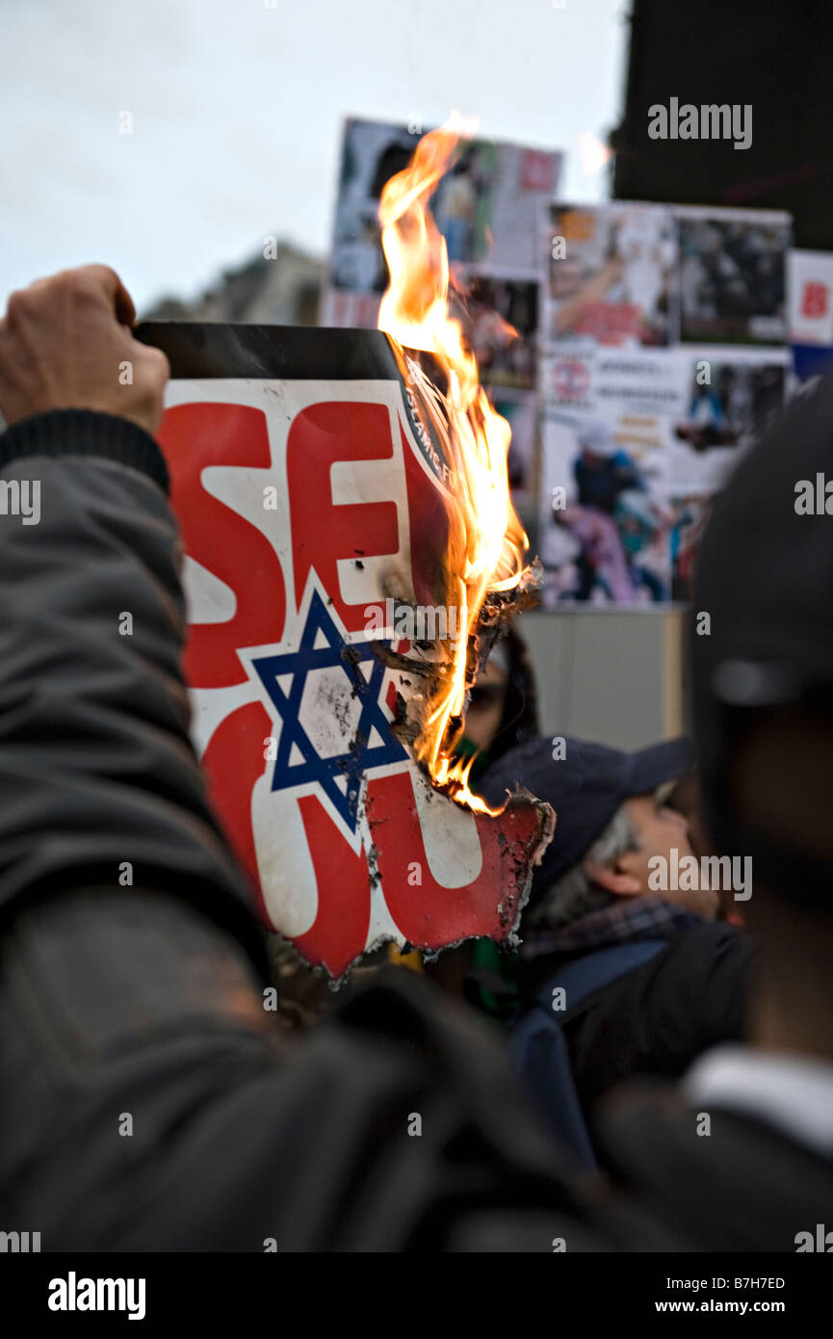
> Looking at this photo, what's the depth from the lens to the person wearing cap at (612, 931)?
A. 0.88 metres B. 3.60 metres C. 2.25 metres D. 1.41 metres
C
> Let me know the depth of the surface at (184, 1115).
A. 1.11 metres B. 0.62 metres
A
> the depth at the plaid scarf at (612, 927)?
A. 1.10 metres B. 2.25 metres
B
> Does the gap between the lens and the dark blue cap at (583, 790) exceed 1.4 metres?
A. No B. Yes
B
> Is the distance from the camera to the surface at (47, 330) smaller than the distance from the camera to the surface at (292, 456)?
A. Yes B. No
A
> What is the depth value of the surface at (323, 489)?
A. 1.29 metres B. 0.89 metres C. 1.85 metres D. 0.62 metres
C
